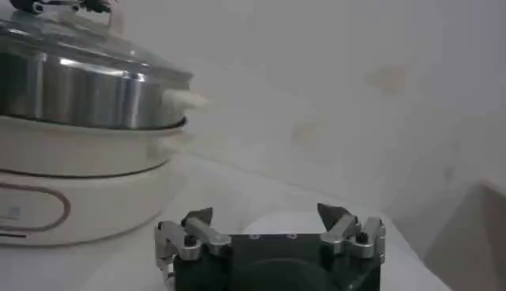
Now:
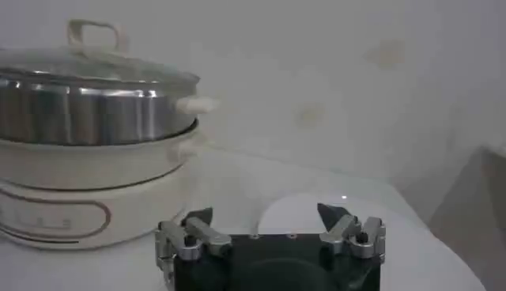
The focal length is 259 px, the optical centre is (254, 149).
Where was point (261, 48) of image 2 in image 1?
[263, 62]
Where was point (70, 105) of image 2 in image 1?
[45, 74]
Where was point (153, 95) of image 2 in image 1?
[141, 79]
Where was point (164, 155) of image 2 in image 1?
[145, 149]
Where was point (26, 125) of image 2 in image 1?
out of view
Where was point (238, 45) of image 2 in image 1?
[240, 57]
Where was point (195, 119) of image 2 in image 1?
[184, 118]
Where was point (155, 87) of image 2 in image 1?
[144, 71]
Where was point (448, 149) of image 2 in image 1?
[445, 183]
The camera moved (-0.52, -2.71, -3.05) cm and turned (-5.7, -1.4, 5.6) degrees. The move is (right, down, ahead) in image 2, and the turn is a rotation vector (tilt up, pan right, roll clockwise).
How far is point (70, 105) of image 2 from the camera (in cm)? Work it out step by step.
In image 1: (45, 74)
Lens distortion: small
With the camera's turn undone = (45, 74) rotated by (5.7, 1.4, -5.6) degrees = (42, 68)
Shift in y = 68 - 105 = -37 px
Pixels from centre = 68 - 149 = -81 px
Depth = (focal length * move down - pixels from centre * move ahead) / shift = (259 * (-2.71) - (-81) * (-3.05)) / (-37) = (-701.89 - 247.05) / (-37) = -948.94 / (-37) = 25.6 cm
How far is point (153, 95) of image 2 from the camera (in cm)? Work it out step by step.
In image 1: (141, 79)
Lens distortion: small
With the camera's turn undone = (141, 79) rotated by (5.7, 1.4, -5.6) degrees = (138, 63)
Shift in y = 63 - 95 = -32 px
Pixels from centre = 63 - 149 = -86 px
Depth = (focal length * move down - pixels from centre * move ahead) / shift = (259 * (-2.71) - (-86) * (-3.05)) / (-32) = (-701.89 - 262.3) / (-32) = -964.19 / (-32) = 30.1 cm
